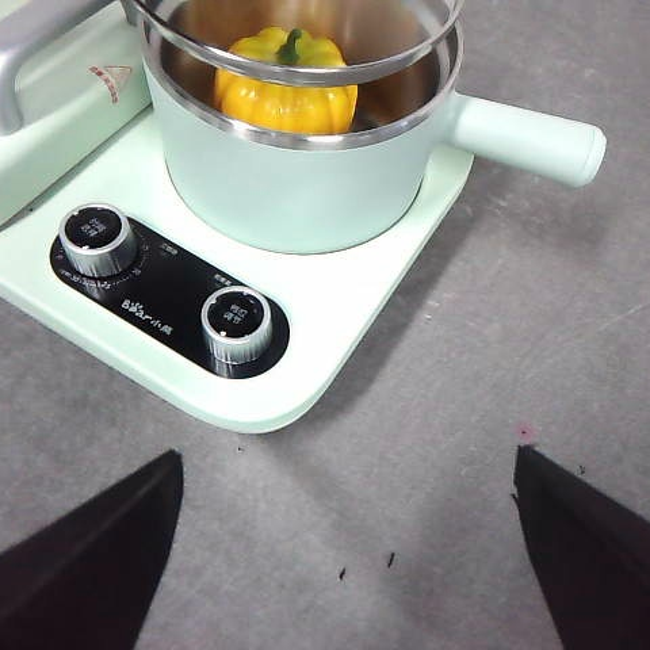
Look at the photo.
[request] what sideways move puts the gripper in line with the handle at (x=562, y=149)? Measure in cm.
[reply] 10.8 cm right
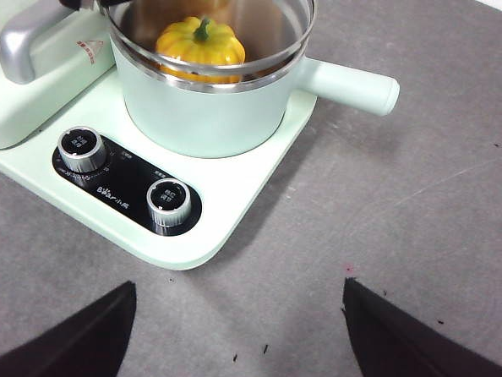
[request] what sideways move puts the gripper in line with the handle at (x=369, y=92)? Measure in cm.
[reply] 10.5 cm right
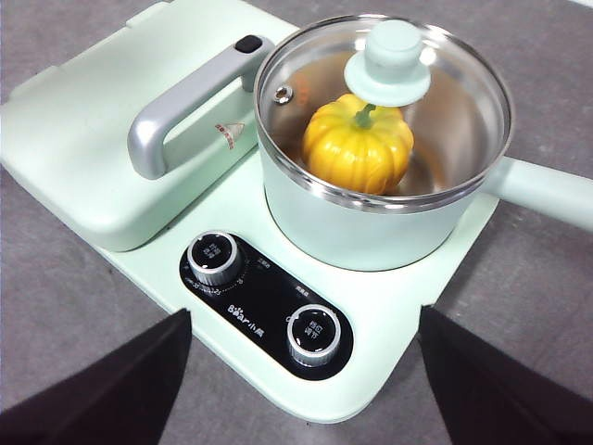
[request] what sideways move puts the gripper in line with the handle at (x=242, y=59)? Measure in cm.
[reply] 4.5 cm left
